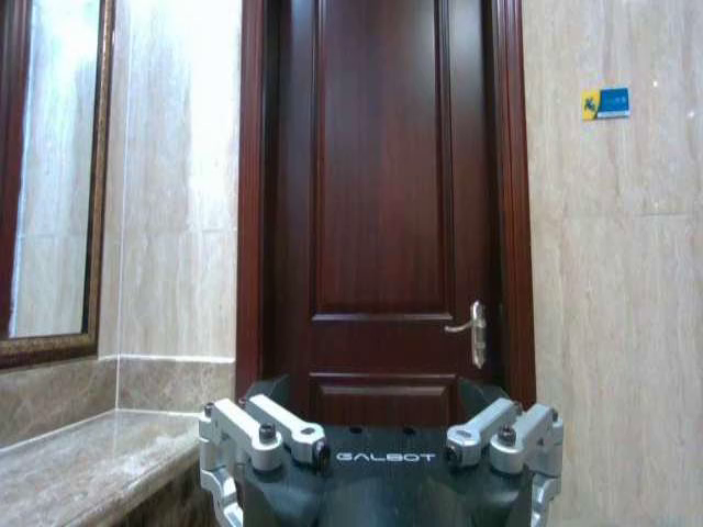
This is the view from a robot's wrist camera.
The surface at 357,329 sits 1.095 m from the camera.
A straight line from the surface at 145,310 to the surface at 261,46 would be 0.708 m long.
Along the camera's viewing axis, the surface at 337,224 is 1.129 m out.
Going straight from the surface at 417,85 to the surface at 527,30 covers 0.333 m.
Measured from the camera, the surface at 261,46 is 1.098 m away.
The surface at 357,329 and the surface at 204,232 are 0.521 m apart.
